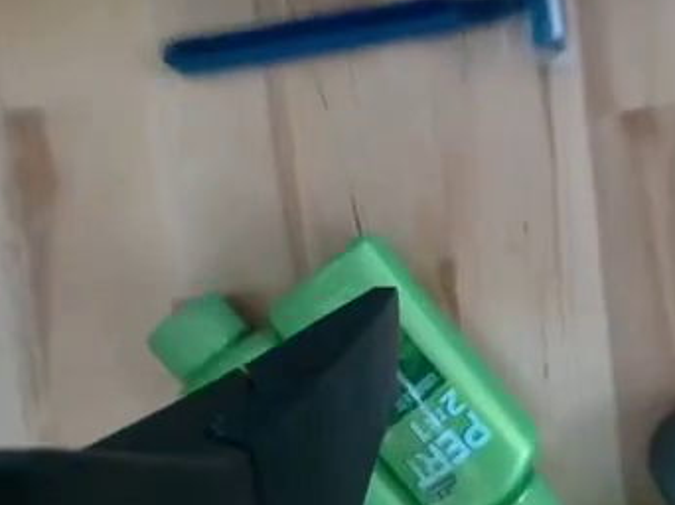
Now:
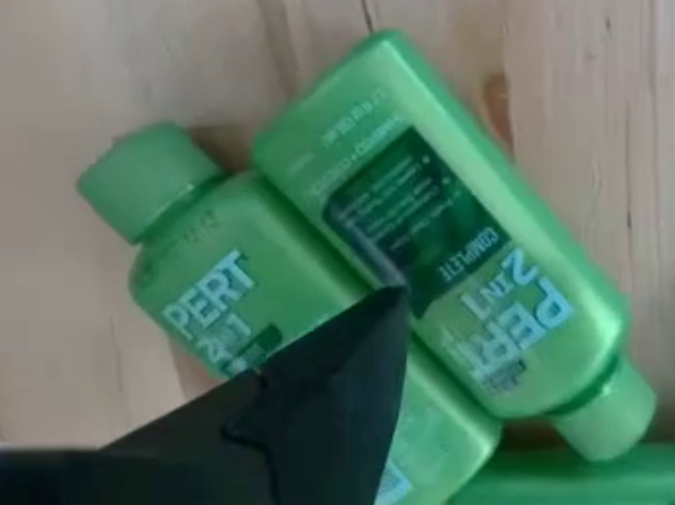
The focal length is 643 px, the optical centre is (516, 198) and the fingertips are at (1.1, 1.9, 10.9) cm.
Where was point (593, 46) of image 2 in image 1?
[514, 241]
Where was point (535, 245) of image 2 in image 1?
[465, 386]
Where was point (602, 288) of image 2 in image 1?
[518, 419]
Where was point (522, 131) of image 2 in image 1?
[464, 299]
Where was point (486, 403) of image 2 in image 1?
out of view
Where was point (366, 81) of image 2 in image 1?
[350, 270]
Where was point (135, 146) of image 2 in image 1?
[190, 312]
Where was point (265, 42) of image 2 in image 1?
[285, 237]
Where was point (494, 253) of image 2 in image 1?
[434, 392]
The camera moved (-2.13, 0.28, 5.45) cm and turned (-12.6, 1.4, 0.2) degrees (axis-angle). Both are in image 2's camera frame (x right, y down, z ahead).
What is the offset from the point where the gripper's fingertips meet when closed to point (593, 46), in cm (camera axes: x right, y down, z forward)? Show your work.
In image 1: (514, 241)
Lens distortion: small
Without the rotation = (514, 241) rotated by (12.6, -1.4, -0.2) degrees = (498, 99)
Disparity in x = 498 − 593 = -95 px
Pixels from centre = 498 − 516 = -18 px
Depth = (focal length × move right − pixels from centre × move ahead) / disparity = (643 × (-2.13) − (-18) × 5.45) / (-95) = (-1369.59 − (-98.1)) / (-95) = -1271.49 / (-95) = 13.4 cm
Right of the camera = (x − centre x) × depth / focal length = (593 − 516) × 13.4 / 643 = 1.6 cm
Down from the camera = (y − centre y) × depth / focal length = (46 − 198) × 13.4 / 643 = -3.2 cm
From the fingertips = (right, down, depth) − fingertips = (1.6, -3.2, 13.4) − (1.1, 1.9, 10.9) = (0.5, -5.1, 2.5) cm
Between the fingers? no
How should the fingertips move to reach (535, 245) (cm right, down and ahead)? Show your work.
In image 1: (465, 386)
Lens distortion: small
Without the rotation = (465, 386) rotated by (12.6, -1.4, -0.2) degrees = (452, 240)
Disparity in x = 452 − 535 = -83 px
Pixels from centre = 452 − 516 = -64 px
Depth = (focal length × move right − pixels from centre × move ahead) / disparity = (643 × (-2.13) − (-64) × 5.45) / (-83) = (-1369.59 − (-348.8)) / (-83) = -1020.79 / (-83) = 12.3 cm
Right of the camera = (x − centre x) × depth / focal length = (535 − 516) × 12.3 / 643 = 0.4 cm
Down from the camera = (y − centre y) × depth / focal length = (245 − 198) × 12.3 / 643 = 0.9 cm
From the fingertips = (right, down, depth) − fingertips = (0.4, 0.9, 12.3) − (1.1, 1.9, 10.9) = (-0.7, -1.0, 1.4) cm
Between the fingers? no
